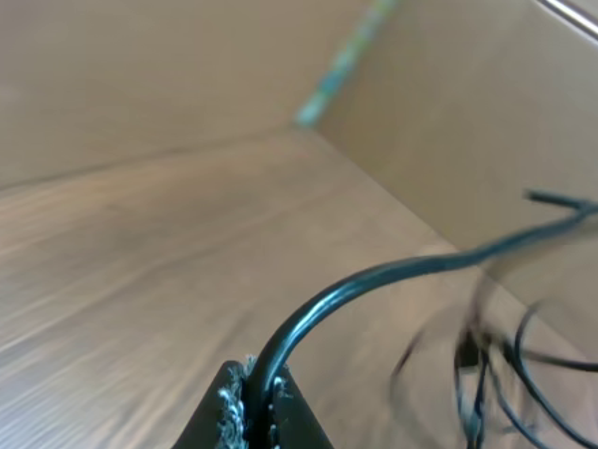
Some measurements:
Between point (229, 135) and point (90, 223), the one lying at greater depth is point (229, 135).
Of point (97, 448) and point (317, 48), the camera is closer to point (97, 448).
Point (177, 157) appears at a camera distance of 0.646 m.
The camera is separated from point (260, 63) by 0.685 m.
Seen from the camera, point (142, 396) lies at a depth of 0.354 m.
The segment joining point (97, 448) and point (177, 157) has a length of 0.431 m.
